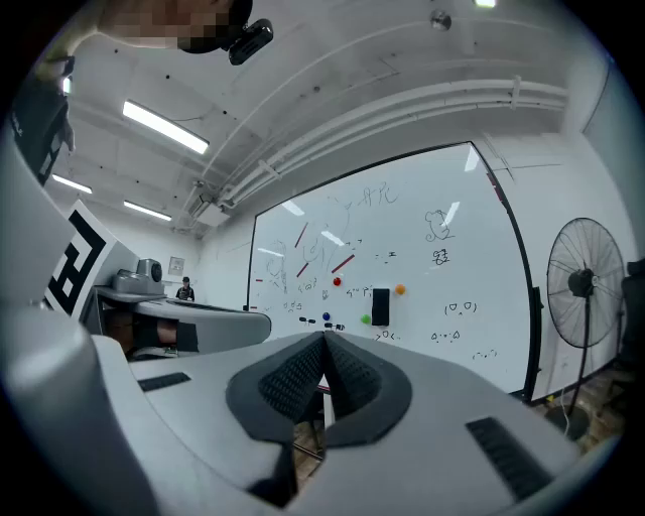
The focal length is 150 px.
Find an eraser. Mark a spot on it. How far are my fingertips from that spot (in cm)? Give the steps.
Where the fingertips would meet: pixel (314, 327), depth ≈ 10.7 cm
Eraser: pixel (379, 306), depth ≈ 43.0 cm
Forward = object depth − fingertip depth = 43.0 − 10.7 = 32.3 cm
Right of the fingertips ≈ 17.3 cm
Down from the fingertips ≈ 10.0 cm
Distance = √(forward² + right² + down²) = √(32.3² + 17.3² + 10.0²) = 38.0 cm
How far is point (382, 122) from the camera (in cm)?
116.6
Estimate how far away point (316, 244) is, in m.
0.636
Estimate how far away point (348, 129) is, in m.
1.287
